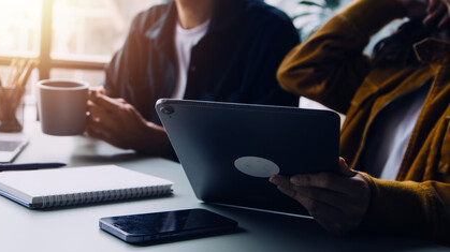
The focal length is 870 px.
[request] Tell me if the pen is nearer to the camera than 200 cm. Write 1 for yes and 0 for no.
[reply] 1
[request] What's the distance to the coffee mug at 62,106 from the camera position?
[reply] approx. 139 cm
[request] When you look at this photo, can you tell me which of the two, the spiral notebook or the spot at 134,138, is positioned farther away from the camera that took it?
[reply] the spot at 134,138
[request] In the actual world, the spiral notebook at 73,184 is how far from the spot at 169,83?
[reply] approx. 71 cm
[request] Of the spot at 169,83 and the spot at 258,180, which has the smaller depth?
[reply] the spot at 258,180
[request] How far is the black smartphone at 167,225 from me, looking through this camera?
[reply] approx. 95 cm
